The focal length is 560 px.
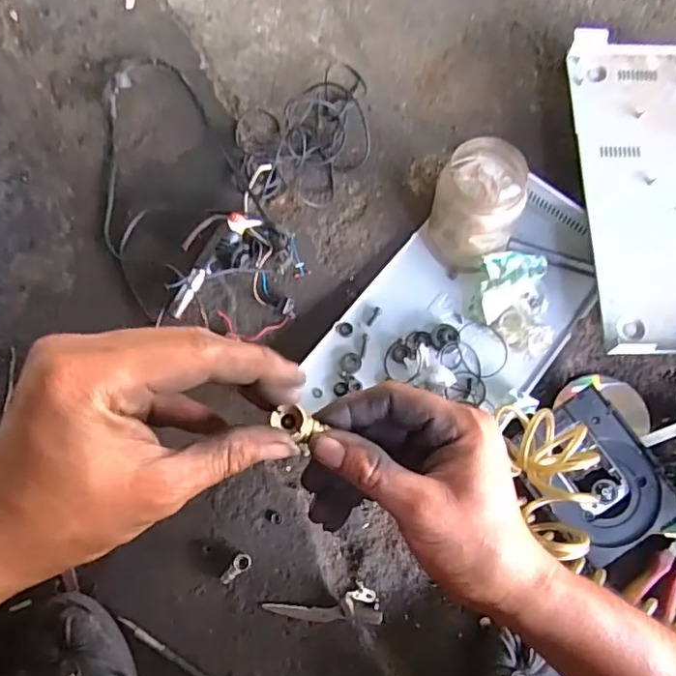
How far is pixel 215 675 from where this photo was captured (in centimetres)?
60.3

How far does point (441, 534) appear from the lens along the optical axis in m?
0.262

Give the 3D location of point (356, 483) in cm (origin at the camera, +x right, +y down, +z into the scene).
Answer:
(1.0, 7.5, 27.9)

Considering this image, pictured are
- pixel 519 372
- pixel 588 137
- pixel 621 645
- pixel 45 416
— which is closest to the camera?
pixel 45 416

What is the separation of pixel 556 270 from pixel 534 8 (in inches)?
16.31

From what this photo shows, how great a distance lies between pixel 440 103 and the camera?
82.1 cm

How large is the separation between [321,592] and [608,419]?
385 mm

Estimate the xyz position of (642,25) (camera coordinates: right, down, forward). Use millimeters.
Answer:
(439, -438, 839)

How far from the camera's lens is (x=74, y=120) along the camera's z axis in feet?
2.814

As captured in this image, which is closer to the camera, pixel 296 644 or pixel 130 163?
pixel 296 644

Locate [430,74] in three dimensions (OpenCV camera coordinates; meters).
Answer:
(0.135, -0.360, 0.837)

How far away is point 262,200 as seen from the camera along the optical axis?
0.774 metres

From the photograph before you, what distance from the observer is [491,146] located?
0.645 m

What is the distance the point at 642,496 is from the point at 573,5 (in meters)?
0.706

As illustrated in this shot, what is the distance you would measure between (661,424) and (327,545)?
0.429 meters

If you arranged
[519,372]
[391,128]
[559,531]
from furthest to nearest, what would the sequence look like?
[391,128] > [519,372] > [559,531]

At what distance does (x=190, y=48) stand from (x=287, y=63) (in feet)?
0.439

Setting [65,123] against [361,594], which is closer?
[361,594]

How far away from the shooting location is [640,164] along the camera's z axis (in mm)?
707

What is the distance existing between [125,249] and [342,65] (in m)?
0.391

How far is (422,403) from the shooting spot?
0.954 ft

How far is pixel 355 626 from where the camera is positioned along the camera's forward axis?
59.2 cm
